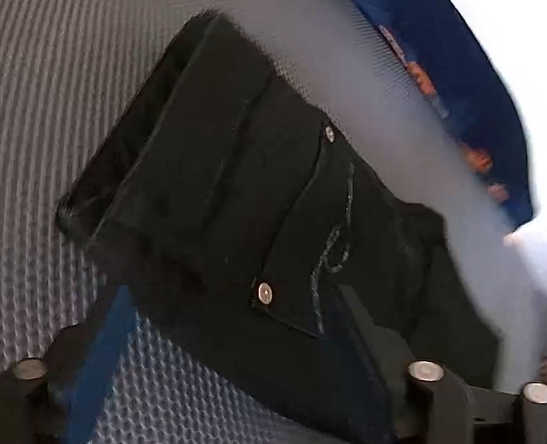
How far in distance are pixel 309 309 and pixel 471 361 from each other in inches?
11.82

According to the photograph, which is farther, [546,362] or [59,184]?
[546,362]

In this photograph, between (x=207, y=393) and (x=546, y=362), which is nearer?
(x=207, y=393)

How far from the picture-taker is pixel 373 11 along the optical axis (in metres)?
0.47

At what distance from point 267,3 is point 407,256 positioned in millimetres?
254

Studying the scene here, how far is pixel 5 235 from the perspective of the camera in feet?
0.46

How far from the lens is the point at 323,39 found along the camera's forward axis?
38.7 centimetres

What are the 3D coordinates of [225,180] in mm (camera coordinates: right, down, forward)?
(-22, -19, 189)

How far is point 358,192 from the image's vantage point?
277 millimetres

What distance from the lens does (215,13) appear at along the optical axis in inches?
7.48

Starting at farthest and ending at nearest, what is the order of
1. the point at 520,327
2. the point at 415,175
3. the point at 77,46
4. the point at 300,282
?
the point at 520,327 → the point at 415,175 → the point at 300,282 → the point at 77,46

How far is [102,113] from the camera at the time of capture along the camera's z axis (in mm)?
187

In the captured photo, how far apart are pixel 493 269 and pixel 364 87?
1.231 feet

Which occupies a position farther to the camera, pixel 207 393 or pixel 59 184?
pixel 207 393

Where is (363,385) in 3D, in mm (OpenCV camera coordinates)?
(20, 36, 85)

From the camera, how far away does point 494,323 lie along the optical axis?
0.53 m

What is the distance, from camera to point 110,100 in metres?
0.19

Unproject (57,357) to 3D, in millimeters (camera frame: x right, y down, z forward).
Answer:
(-44, 29, 74)

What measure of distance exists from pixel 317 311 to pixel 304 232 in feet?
0.16

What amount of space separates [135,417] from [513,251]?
81.5 centimetres

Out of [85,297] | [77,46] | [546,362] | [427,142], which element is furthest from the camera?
[546,362]

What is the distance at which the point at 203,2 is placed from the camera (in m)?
0.27

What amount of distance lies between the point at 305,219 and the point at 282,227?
0.02 meters
